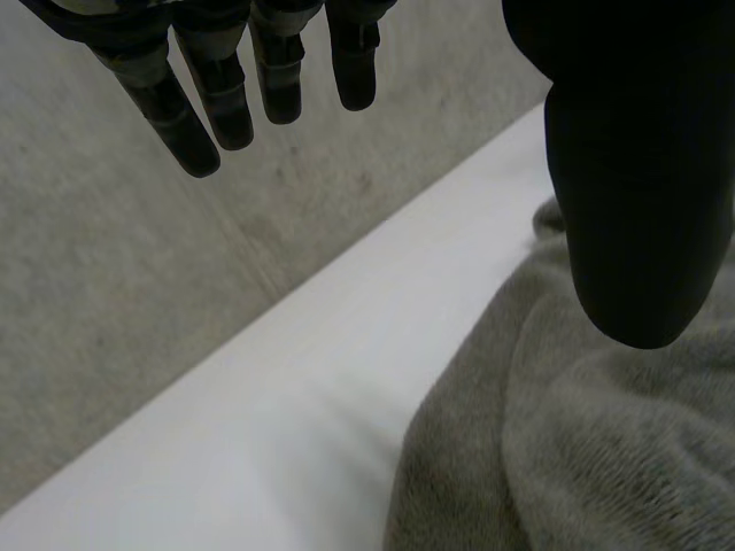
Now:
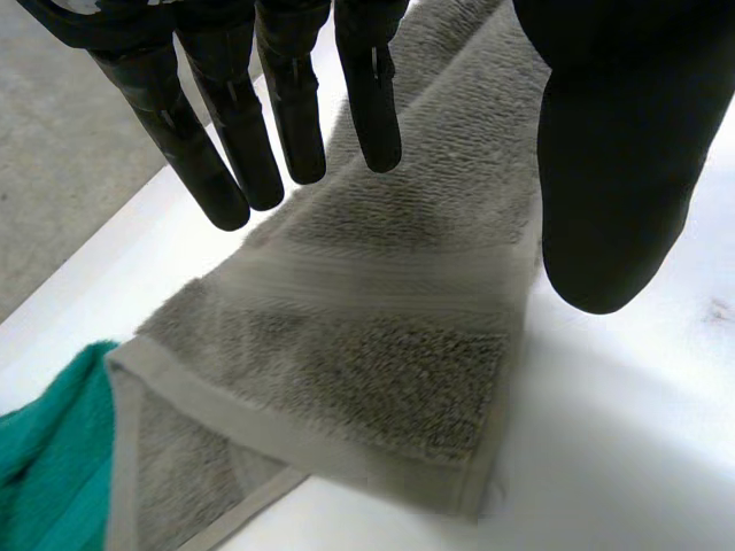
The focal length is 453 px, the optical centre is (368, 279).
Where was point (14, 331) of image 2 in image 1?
[73, 490]
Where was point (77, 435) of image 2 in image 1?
out of view
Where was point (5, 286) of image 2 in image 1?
[74, 432]
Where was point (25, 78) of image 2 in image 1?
[151, 235]
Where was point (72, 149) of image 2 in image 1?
[174, 300]
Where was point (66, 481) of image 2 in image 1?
out of view
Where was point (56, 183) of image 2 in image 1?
[151, 331]
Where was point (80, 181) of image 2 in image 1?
[173, 331]
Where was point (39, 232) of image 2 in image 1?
[122, 378]
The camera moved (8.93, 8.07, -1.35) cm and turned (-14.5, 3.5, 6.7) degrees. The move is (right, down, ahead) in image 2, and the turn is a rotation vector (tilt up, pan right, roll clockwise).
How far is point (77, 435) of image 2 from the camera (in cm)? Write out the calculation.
Same point in image 1: out of view, so can't triangulate
Depth ≈ 28.6 cm
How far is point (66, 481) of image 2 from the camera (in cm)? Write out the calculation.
Same point in image 1: out of view, so can't triangulate
Depth ≈ 26.4 cm
